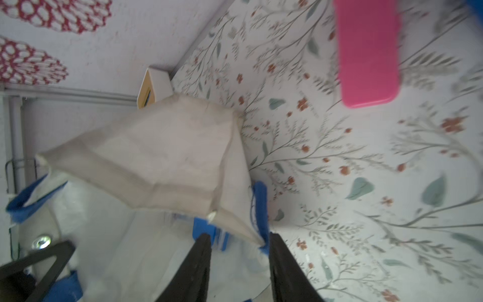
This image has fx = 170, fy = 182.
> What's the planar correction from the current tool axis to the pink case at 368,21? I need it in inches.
You'd move 5.2 in to the right and 4.7 in up.
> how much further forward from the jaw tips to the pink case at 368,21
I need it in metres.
I'd say 0.151 m.
